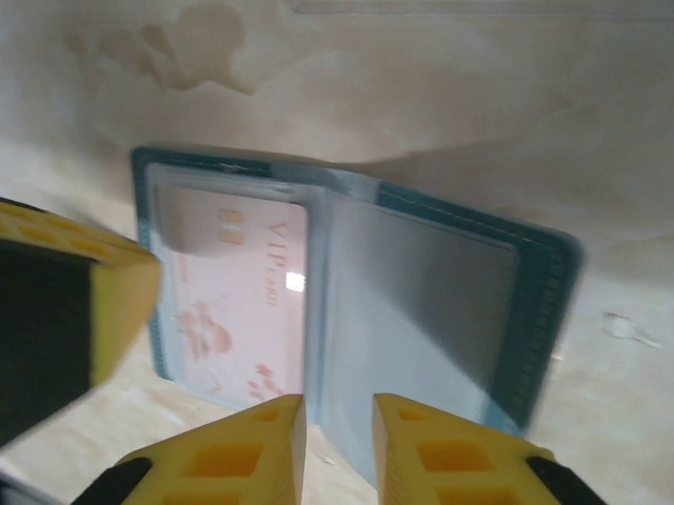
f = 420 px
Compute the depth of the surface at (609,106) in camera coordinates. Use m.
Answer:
0.105
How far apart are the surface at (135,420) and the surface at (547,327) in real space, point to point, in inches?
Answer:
7.9
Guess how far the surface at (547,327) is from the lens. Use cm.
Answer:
12.8
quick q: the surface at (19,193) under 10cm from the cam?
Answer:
No
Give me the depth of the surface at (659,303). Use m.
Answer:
0.116
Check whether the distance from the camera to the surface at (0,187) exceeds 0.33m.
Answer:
No
